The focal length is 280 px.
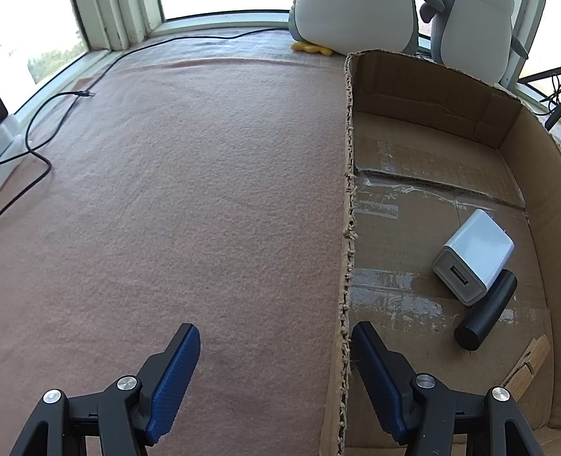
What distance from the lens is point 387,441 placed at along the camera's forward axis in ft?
0.290

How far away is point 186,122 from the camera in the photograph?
0.718 feet

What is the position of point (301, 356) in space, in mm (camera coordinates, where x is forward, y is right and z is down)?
(116, 10, 59)

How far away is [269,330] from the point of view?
12.4 cm

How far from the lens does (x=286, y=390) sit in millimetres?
107

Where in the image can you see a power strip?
[1,142]

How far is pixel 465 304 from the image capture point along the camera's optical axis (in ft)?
0.383

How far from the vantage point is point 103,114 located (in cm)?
24.4

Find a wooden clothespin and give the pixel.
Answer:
[527,363]

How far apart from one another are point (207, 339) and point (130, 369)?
0.148ft

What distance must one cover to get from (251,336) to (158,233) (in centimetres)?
8.4

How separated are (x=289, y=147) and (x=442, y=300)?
143mm

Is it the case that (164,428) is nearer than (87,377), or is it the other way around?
(164,428)

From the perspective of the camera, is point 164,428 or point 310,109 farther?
point 310,109

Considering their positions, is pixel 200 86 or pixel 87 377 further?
pixel 200 86

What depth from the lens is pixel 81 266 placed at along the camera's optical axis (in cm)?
14.2

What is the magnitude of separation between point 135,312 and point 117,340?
1.9 cm

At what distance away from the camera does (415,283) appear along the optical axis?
0.131m

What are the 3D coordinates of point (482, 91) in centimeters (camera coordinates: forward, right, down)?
(16.7, 17.0, -12.1)
